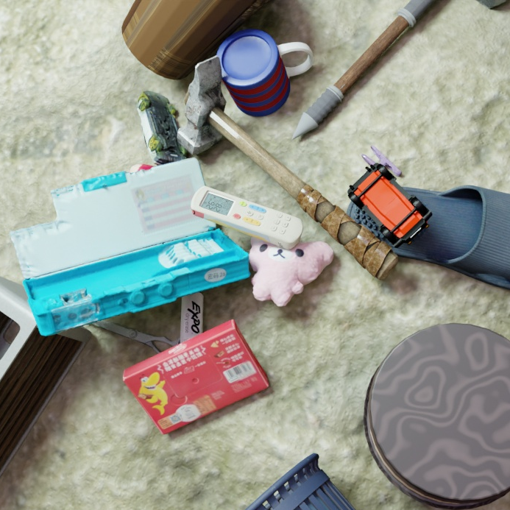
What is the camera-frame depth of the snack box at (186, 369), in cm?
73.3
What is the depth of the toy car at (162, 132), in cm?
84.1
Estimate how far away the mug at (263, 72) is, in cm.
81.3
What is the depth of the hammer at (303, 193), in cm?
75.7
